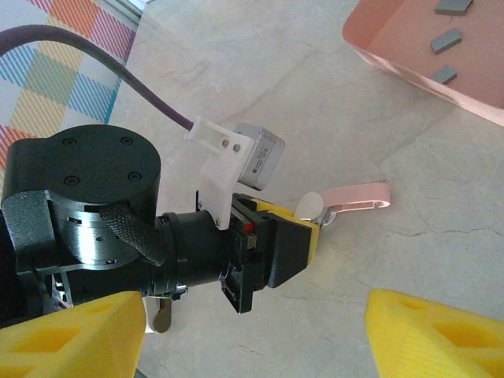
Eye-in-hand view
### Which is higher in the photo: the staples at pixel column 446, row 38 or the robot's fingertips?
In the photo, the staples at pixel column 446, row 38 appears higher than the robot's fingertips.

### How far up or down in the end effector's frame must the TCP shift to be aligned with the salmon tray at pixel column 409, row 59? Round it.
The gripper's vertical error to the salmon tray at pixel column 409, row 59, expressed in its own frame, is 0.06 meters up.

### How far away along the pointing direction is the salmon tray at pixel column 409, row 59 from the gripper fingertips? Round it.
0.25 meters along the approach axis.

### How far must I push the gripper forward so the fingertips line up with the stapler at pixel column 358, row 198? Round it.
Still 0.16 meters.

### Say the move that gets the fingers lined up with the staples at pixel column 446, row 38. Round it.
I'd say 0.17 meters to the right and 0.07 meters up.

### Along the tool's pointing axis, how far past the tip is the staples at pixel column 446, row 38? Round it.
About 0.23 meters along the axis.

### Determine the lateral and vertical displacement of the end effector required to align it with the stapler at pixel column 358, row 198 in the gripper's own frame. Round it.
The in-plane displacement from the gripper axis to the stapler at pixel column 358, row 198 amounts to 0.09 meters to the right and 0.05 meters down.

